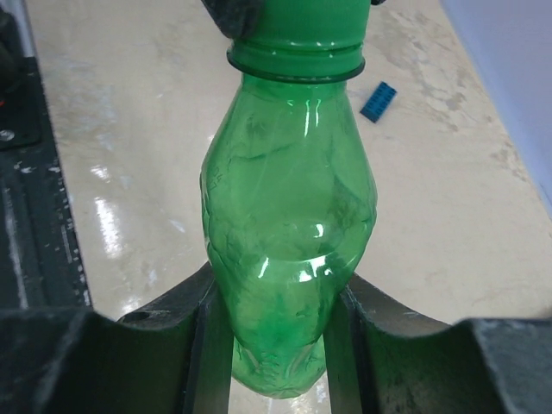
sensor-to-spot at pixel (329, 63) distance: 73 millimeters.
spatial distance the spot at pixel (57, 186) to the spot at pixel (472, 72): 701 millimeters.
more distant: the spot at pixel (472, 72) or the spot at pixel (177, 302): The spot at pixel (472, 72).
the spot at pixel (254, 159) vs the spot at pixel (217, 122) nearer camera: The spot at pixel (254, 159).
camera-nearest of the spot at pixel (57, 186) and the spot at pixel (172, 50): The spot at pixel (57, 186).
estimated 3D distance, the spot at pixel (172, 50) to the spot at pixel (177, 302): 515 millimeters.
